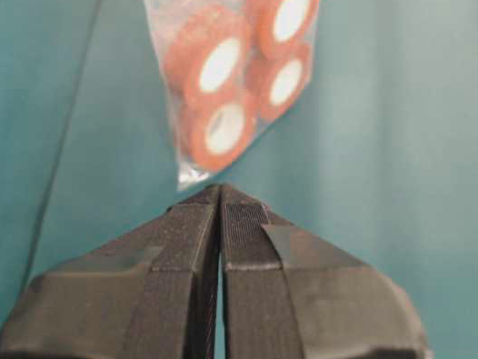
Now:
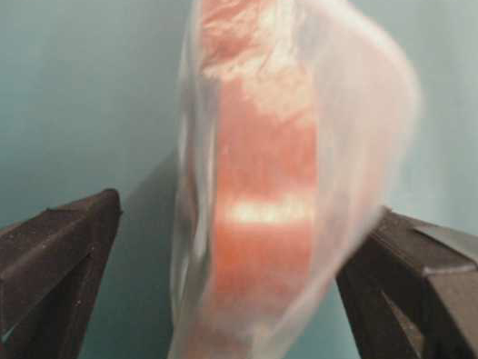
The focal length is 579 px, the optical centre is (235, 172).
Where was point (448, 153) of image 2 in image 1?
[378, 74]
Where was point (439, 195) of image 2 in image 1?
[369, 96]
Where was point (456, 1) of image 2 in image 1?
out of view
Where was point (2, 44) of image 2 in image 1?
[130, 22]
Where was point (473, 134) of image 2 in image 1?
[394, 62]
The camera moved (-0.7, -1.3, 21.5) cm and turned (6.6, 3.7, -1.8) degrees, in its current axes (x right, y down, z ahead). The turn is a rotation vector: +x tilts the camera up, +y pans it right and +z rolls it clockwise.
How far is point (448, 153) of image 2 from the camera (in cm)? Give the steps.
In image 1: (378, 74)
Lens distortion: small
Corrected for the turn = (378, 74) rotated by (-6.6, -3.7, 1.8) degrees = (339, 146)
Parallax in x = 339 - 448 = -109 px
Pixels from centre = 339 - 235 = 104 px
Depth = (focal length · move right - pixels from centre · move ahead) / parallax = (579 · (-0.7) - 104 · 21.5) / (-109) = (-405.3 - 2236) / (-109) = -2641.3 / (-109) = 24.2 cm
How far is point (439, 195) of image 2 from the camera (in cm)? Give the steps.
In image 1: (369, 96)
Lens distortion: small
Corrected for the turn = (369, 96) rotated by (-6.6, -3.7, 1.8) degrees = (330, 167)
Parallax in x = 330 - 439 = -109 px
Pixels from centre = 330 - 235 = 95 px
Depth = (focal length · move right - pixels from centre · move ahead) / parallax = (579 · (-0.7) - 95 · 21.5) / (-109) = (-405.3 - 2042.5) / (-109) = -2447.8 / (-109) = 22.5 cm
